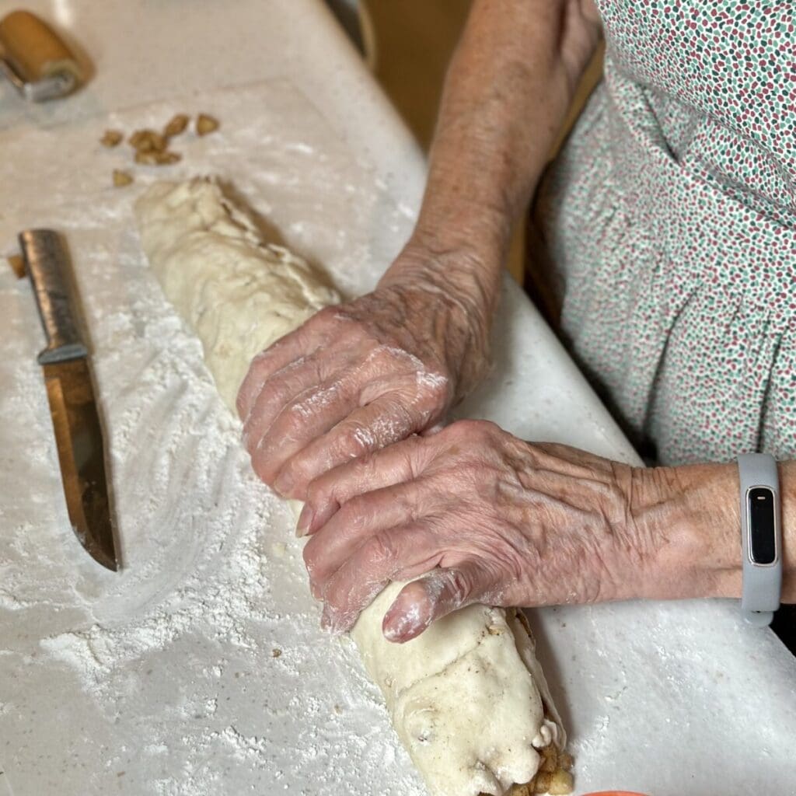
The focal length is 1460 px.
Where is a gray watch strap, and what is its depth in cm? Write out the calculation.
Position in the image: (752, 570)
Endpoints: (757, 453), (762, 625)
Apparent size = sqrt((762 - 757)**2 + (625 - 453)**2) = 172 px
Physical size ~ 7.6 cm
Depth = focal length * physical size / apparent size = 1460 * 7.6 / 172 = 64.5 cm
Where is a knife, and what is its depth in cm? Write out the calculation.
Position in the image: (71, 396)
Endpoints: (40, 229), (105, 566)
Apparent size = sqrt((105 - 40)**2 + (566 - 229)**2) = 343 px
Physical size ~ 17.9 cm
Depth = focal length * physical size / apparent size = 1460 * 17.9 / 343 = 76.2 cm
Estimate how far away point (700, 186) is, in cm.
71.9
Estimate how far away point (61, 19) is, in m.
0.996
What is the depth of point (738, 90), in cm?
67.3
